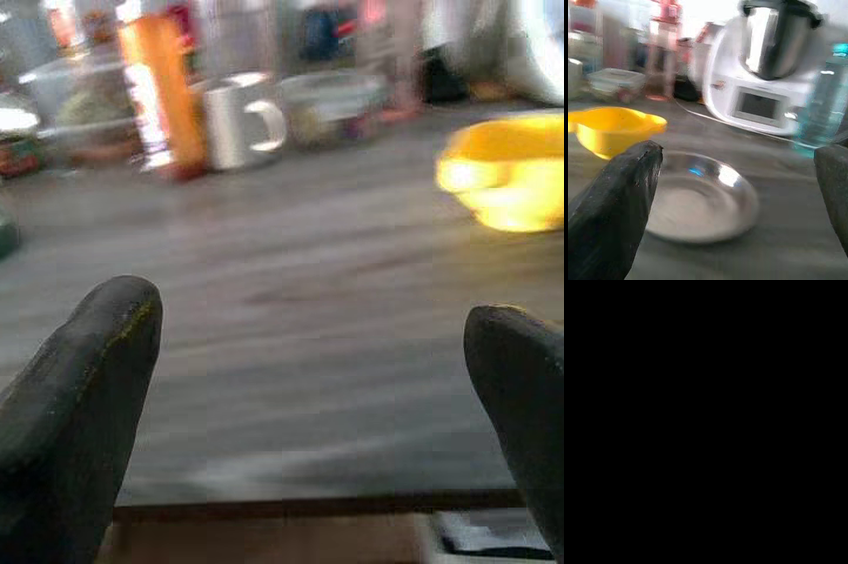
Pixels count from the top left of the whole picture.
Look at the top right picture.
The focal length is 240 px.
How far back from the plate near (699, 204) is the spot at pixel (641, 18) along the optical axis (cm)? Round it. Digits only. -> 47
Taking depth into account, what's the distance between the spot at pixel (620, 186) and the plate near (699, 204) (cm)? Round it. Digits only. -> 22
How far does the camera sit from the spot at pixel (673, 248) (cm)? Round it. Digits only. -> 22
Can you tell how far the spot at pixel (620, 186) is from the camera (cm)? Round it. Digits only. -> 6
Guess how far the spot at pixel (664, 33) is from the lens. In cm, please. Round it. Digits only. -> 61
So how far away from us is the spot at pixel (752, 225) in this picture (cm)? Round it. Digits only. -> 27
From the camera, how far is the spot at pixel (627, 87) (cm)? Round it. Digits only. -> 56
